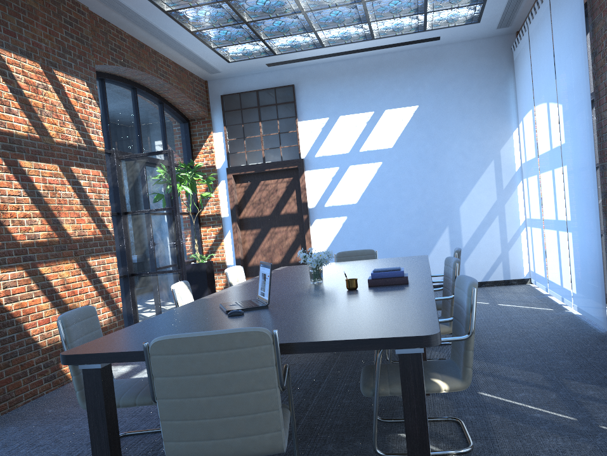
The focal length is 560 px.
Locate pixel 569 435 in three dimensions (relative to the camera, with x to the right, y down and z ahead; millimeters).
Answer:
(1485, 1160, 3085)

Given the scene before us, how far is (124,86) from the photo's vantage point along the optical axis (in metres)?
8.09

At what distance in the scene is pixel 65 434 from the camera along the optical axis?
12.9ft

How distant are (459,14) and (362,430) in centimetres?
641

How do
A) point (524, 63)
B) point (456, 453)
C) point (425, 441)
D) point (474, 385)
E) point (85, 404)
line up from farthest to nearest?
point (524, 63) → point (474, 385) → point (85, 404) → point (456, 453) → point (425, 441)

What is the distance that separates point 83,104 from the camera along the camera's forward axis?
244 inches

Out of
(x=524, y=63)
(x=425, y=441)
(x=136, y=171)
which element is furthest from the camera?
(x=524, y=63)

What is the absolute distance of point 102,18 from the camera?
6.84 m

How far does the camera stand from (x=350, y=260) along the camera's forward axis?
7.15m

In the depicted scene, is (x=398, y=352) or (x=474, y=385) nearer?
(x=398, y=352)

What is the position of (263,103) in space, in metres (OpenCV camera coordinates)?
(-0.69, -2.16, 9.84)

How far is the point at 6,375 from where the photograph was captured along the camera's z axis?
183 inches

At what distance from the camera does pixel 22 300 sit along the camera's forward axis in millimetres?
4950

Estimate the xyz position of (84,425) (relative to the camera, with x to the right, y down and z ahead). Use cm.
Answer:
(-161, 145, 411)

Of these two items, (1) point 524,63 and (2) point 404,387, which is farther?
(1) point 524,63

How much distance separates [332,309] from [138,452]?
1532 millimetres

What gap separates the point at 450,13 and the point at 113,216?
536 centimetres

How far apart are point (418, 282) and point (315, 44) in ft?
18.5

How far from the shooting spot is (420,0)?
7309mm

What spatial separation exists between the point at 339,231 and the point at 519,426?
652 centimetres

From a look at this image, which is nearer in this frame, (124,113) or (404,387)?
(404,387)

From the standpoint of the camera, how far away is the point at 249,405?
2.29 metres

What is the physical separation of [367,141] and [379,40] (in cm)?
163
